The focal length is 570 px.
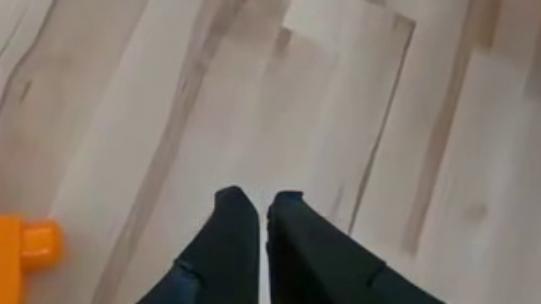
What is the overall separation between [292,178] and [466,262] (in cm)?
12.3

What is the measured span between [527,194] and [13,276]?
1.066 feet

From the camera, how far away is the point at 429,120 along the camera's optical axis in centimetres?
39.2

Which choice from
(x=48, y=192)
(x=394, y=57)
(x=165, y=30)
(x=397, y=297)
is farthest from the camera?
(x=394, y=57)

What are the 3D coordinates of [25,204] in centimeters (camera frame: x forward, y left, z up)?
(32.5, 14.5, -3.1)

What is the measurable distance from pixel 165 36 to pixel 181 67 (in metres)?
0.024

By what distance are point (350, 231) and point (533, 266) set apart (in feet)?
0.404

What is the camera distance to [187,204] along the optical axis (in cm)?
34.6

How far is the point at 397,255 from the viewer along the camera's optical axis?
1.213 ft

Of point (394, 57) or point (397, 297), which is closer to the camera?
point (397, 297)

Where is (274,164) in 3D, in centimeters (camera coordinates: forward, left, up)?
(36.3, -0.2, -0.7)

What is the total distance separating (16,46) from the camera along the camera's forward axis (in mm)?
340

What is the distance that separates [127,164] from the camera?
1.123ft

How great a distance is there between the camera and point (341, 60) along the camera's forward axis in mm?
387

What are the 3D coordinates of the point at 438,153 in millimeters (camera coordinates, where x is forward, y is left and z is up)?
(389, -109, 0)

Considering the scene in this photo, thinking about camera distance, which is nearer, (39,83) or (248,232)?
(248,232)

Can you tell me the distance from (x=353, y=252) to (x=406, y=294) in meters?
0.012

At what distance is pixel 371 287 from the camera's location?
2.79 inches

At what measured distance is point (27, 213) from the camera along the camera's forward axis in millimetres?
324

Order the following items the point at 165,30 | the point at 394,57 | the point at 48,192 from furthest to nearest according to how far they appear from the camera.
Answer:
1. the point at 394,57
2. the point at 165,30
3. the point at 48,192

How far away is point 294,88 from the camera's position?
0.376 metres

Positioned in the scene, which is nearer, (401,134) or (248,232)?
(248,232)

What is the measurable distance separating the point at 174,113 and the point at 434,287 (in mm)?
195
